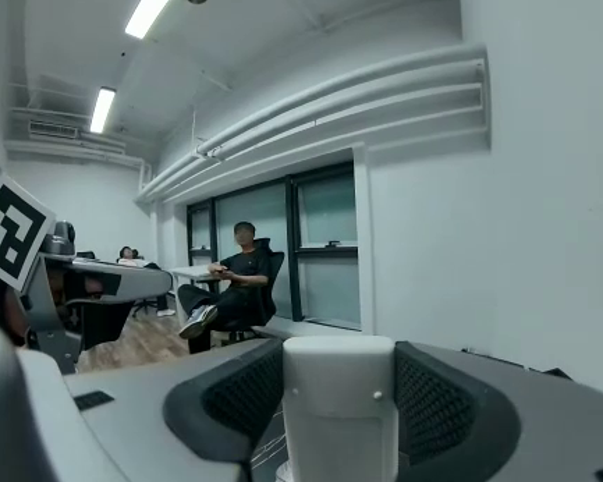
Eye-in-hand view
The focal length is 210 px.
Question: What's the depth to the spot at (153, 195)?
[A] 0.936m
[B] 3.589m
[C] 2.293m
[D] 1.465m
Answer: B

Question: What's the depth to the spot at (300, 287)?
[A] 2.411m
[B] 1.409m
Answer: A

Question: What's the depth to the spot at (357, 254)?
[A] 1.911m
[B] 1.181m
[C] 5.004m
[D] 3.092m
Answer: A

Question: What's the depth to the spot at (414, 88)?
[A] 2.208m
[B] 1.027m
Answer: B

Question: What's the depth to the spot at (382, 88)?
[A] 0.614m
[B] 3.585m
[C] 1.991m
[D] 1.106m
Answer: D

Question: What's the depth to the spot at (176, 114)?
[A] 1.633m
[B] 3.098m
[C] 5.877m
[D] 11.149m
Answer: B

